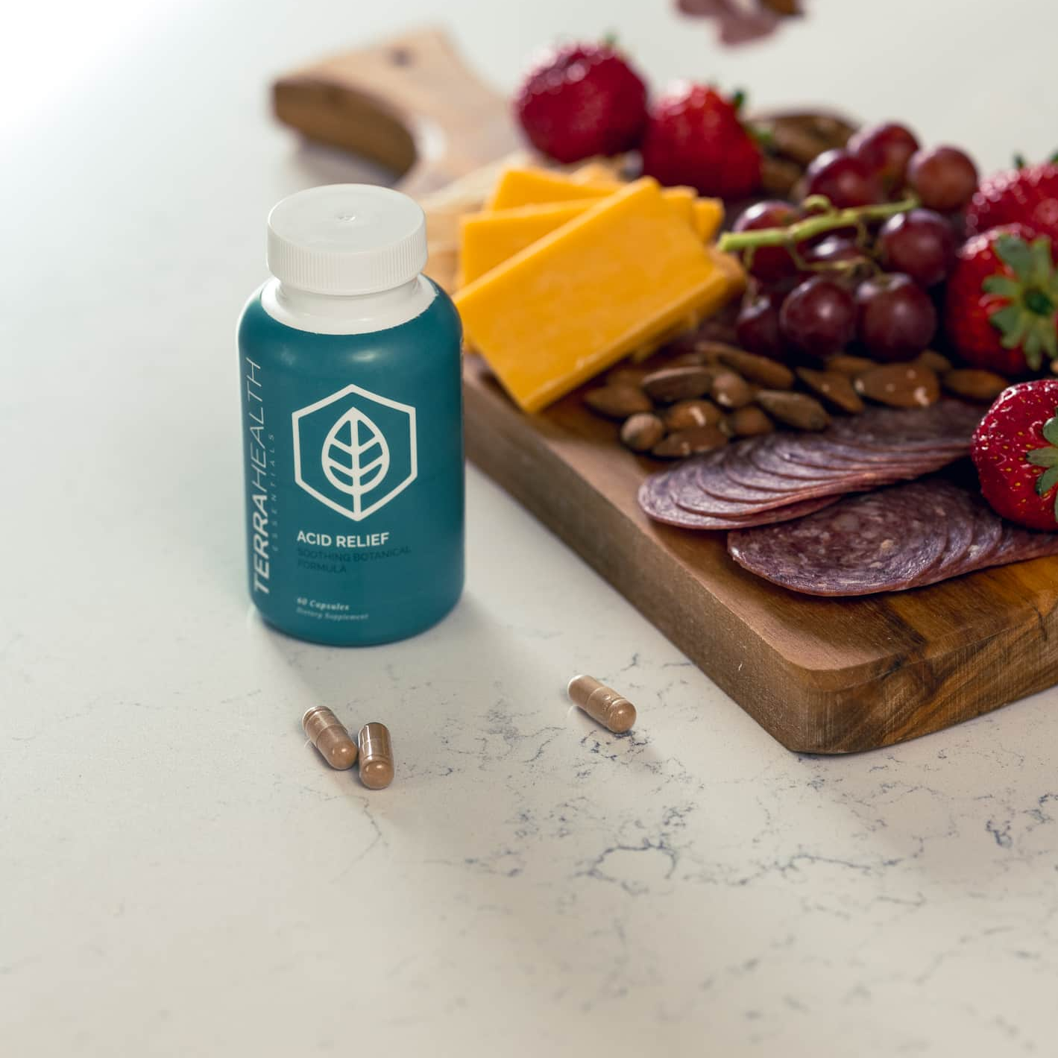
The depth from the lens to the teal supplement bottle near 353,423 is 25.6 inches.
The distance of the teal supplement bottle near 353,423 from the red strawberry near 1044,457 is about 6.6 inches.
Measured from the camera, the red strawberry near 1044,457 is 26.9 inches away.
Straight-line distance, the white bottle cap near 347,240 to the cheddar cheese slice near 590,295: 5.5 inches.
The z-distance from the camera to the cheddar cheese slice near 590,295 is 30.2 inches.
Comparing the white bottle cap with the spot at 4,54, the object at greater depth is the spot at 4,54.
